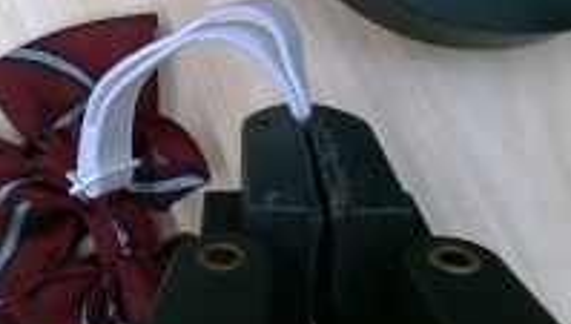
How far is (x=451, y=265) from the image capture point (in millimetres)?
73

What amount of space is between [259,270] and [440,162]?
15.2 centimetres

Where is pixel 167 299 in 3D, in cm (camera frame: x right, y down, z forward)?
(-1.2, 1.4, 6.4)

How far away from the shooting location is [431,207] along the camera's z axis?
0.691ft

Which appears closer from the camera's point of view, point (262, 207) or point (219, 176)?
point (262, 207)

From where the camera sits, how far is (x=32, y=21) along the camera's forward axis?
7.66 inches

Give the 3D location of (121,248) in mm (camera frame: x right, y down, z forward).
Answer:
(-50, 26, 190)

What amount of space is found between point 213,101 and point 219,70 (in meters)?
0.011

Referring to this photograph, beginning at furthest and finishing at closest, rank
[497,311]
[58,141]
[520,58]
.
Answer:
[520,58]
[58,141]
[497,311]

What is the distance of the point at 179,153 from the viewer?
193 millimetres

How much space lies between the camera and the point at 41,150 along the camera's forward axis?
191mm

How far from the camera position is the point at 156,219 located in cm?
19.9

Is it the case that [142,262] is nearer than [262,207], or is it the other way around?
[262,207]

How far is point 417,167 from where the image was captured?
210 millimetres

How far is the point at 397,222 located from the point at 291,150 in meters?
0.021

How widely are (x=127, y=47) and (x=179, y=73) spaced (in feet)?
0.061

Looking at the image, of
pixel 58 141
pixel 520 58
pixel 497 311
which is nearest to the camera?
pixel 497 311

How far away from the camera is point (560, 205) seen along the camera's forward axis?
0.216 metres

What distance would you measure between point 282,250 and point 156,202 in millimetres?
125

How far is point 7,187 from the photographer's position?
0.190 m

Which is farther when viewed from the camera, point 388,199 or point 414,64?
point 414,64

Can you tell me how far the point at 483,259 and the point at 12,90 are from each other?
162 mm

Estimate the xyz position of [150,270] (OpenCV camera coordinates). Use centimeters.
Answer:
(-4.1, 3.3, 19.0)
